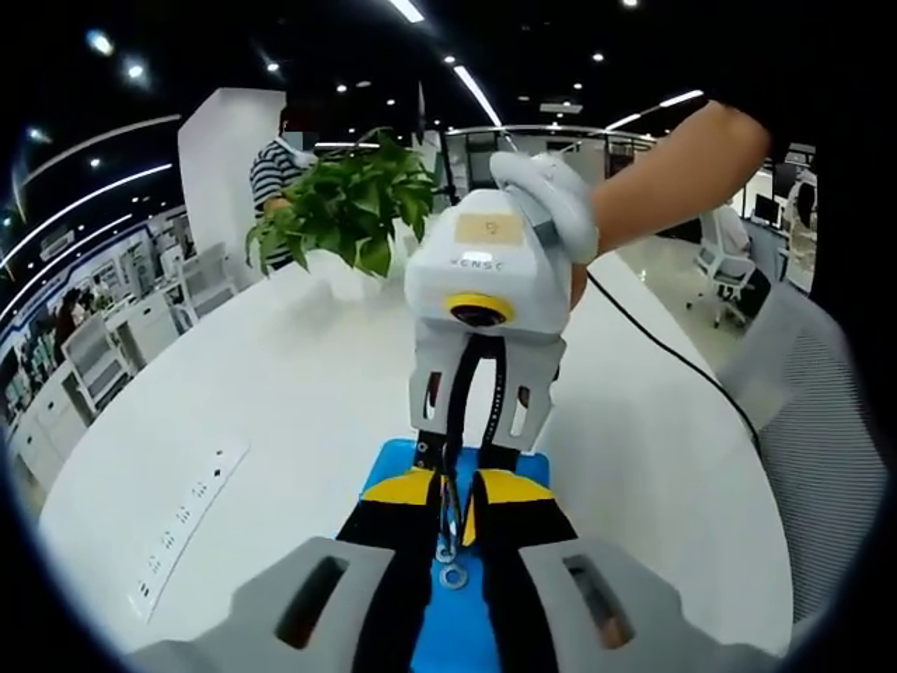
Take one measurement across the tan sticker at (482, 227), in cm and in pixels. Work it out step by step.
Real size: about 2.4 cm
Edges: (457, 226), (522, 230)
Size in the image = sqrt((522 - 457)^2 + (230 - 226)^2) = 65 px
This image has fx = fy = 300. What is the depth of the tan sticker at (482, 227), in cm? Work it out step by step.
Depth = focal length * real size / size in the image = 300 * 2.4 / 65 = 11.1 cm
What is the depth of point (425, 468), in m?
0.15
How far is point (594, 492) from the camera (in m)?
0.20
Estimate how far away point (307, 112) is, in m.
0.97
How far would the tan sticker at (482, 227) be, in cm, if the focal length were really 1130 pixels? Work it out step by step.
Depth = focal length * real size / size in the image = 1130 * 2.4 / 65 = 41.7 cm
